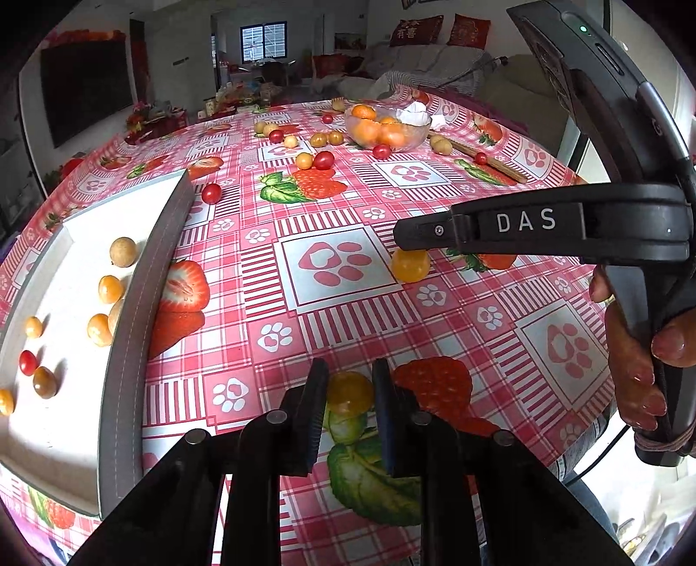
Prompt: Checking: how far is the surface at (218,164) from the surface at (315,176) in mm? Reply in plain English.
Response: The surface at (315,176) lies at a distance from the surface at (218,164) of about 154 mm.

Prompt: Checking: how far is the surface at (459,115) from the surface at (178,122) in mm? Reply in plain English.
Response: The surface at (178,122) lies at a distance from the surface at (459,115) of about 3888 mm.

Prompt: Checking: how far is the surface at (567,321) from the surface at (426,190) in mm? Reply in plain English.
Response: The surface at (426,190) lies at a distance from the surface at (567,321) of about 181 mm.

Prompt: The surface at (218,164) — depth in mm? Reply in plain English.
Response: By my estimate, the surface at (218,164) is 297 mm from the camera.

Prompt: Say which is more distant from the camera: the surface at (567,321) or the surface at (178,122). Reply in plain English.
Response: Seen from the camera, of the surface at (567,321) and the surface at (178,122) the further one is the surface at (178,122).

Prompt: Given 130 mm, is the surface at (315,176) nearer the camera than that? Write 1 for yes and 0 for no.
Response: 0

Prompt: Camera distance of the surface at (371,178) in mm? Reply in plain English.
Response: The estimated depth of the surface at (371,178) from the camera is 261 mm.

